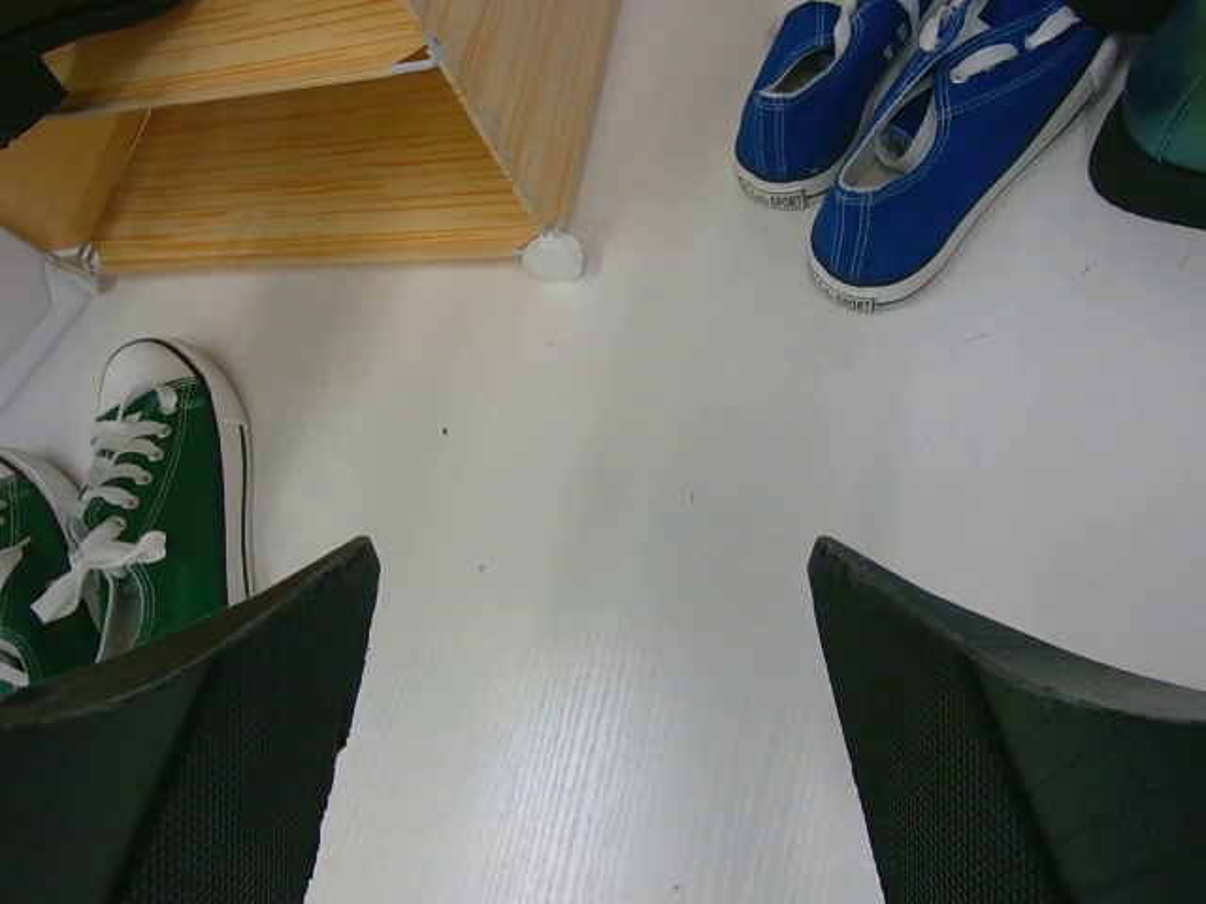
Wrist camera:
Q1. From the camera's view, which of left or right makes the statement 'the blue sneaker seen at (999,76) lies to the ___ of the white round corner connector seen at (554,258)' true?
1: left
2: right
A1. 2

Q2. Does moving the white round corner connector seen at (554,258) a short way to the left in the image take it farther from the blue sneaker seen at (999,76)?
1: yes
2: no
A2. 1

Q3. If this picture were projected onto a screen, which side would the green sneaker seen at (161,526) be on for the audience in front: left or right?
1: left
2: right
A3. 1

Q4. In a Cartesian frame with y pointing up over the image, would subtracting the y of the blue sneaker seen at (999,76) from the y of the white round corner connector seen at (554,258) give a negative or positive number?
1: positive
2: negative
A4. 2

